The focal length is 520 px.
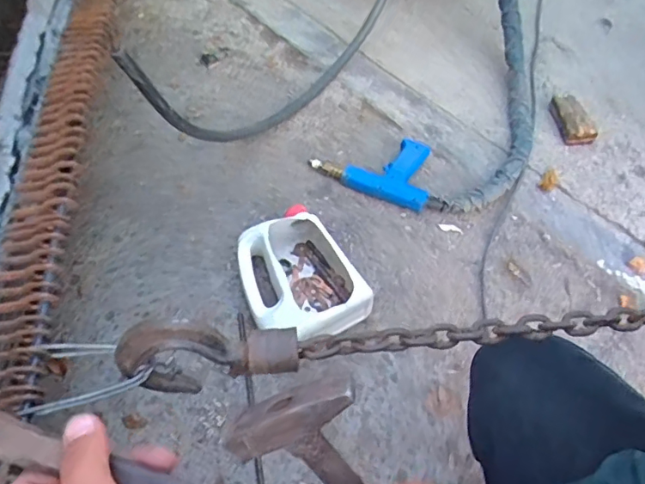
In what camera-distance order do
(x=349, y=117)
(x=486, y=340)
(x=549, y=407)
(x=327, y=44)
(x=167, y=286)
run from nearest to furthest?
(x=486, y=340) → (x=549, y=407) → (x=167, y=286) → (x=349, y=117) → (x=327, y=44)

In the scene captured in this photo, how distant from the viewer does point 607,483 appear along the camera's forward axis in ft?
1.213

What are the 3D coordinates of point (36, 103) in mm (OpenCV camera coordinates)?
(-289, -141, 539)

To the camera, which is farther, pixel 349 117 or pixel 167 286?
pixel 349 117

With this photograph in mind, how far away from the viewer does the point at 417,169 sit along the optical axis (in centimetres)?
102.5

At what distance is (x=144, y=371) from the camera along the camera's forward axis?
371 mm

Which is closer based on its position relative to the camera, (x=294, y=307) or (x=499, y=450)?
(x=499, y=450)

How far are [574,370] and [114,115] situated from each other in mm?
1049

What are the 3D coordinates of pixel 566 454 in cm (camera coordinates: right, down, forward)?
(23.1, 20.0, 48.1)

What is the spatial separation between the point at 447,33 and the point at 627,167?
567 millimetres

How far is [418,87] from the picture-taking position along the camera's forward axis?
1.210 meters

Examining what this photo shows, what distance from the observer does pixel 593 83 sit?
1.172m

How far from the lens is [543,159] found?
1.063m

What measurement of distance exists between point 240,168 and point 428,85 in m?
0.493

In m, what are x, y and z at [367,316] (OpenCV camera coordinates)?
(0.076, 0.124, 0.863)

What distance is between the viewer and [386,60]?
4.161ft

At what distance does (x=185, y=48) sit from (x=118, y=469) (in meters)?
0.972

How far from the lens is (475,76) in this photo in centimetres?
120.8

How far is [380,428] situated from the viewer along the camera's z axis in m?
0.780

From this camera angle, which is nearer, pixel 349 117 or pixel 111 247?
pixel 111 247

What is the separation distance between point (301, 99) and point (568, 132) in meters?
0.591

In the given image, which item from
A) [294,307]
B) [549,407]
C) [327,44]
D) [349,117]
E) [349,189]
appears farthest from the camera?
[327,44]

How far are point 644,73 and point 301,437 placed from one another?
1264 millimetres
